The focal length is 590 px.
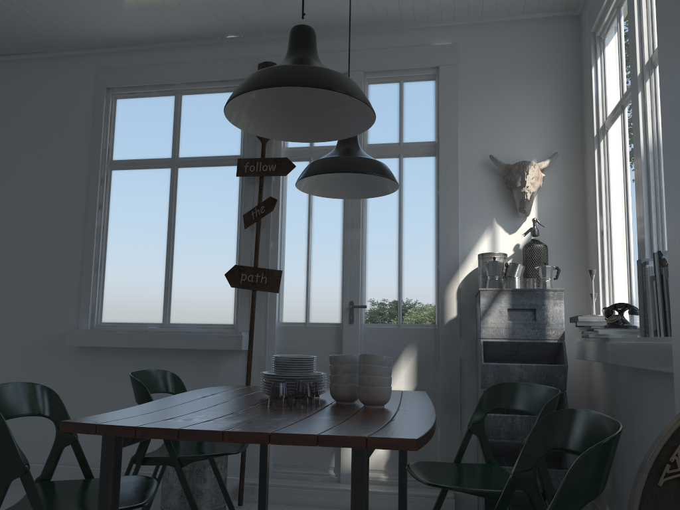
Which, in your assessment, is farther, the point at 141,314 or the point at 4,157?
the point at 4,157

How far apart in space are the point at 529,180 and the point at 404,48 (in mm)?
1460

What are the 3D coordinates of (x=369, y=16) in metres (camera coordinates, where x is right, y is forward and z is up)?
(0.23, 4.57, 1.93)

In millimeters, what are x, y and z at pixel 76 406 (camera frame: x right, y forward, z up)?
(-2152, 4800, -1144)

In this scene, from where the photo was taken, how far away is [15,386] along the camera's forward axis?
8.02 feet

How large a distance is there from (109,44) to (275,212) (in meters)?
2.13

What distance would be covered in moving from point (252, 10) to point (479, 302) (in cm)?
279

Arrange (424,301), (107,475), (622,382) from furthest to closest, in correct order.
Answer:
1. (424,301)
2. (622,382)
3. (107,475)

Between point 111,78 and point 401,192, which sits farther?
point 111,78

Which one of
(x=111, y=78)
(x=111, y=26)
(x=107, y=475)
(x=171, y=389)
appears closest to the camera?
(x=107, y=475)

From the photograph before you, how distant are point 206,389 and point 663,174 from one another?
8.22ft

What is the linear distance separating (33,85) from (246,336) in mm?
3036

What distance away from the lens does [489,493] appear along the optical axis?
245 cm

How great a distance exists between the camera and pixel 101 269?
4.96 meters

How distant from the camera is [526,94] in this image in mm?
4436

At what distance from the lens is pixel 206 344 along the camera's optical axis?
4.48 meters

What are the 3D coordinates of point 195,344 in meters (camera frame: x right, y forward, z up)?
(-1.10, 4.50, -0.61)

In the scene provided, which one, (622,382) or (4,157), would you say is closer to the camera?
(622,382)

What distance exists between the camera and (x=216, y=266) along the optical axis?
4787 millimetres

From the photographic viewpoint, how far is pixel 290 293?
15.2 ft

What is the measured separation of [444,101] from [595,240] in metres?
1.53

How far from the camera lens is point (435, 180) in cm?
454

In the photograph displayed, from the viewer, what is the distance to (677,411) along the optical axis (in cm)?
210
